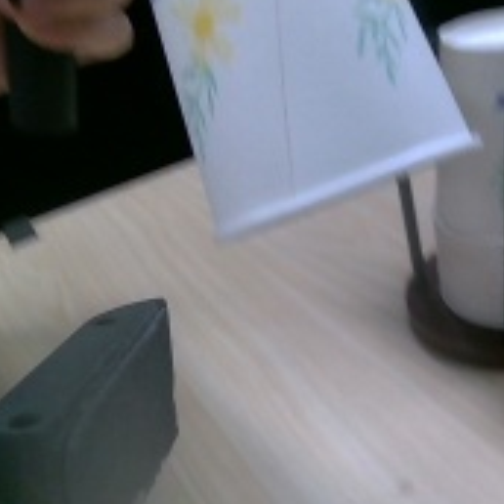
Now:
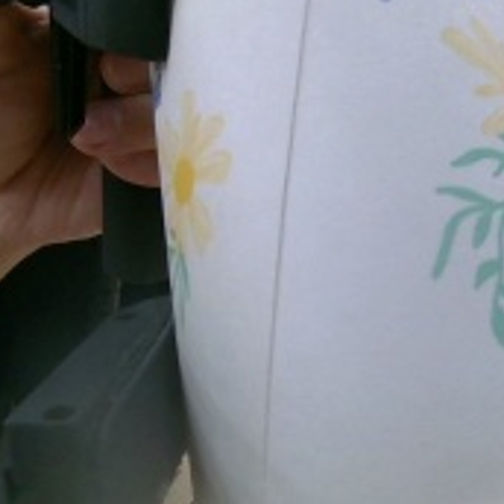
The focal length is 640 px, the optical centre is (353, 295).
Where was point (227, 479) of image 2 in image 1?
moved
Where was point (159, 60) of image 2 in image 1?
moved
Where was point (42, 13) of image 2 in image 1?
out of view
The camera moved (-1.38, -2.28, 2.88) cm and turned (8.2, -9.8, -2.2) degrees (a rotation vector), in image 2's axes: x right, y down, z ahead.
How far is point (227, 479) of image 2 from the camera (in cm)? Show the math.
Same point in image 1: it moved, so can't triangulate
Estimated depth ≈ 8.1 cm
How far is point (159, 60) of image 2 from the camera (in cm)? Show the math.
Same point in image 1: it moved, so can't triangulate
Estimated depth ≈ 8.3 cm
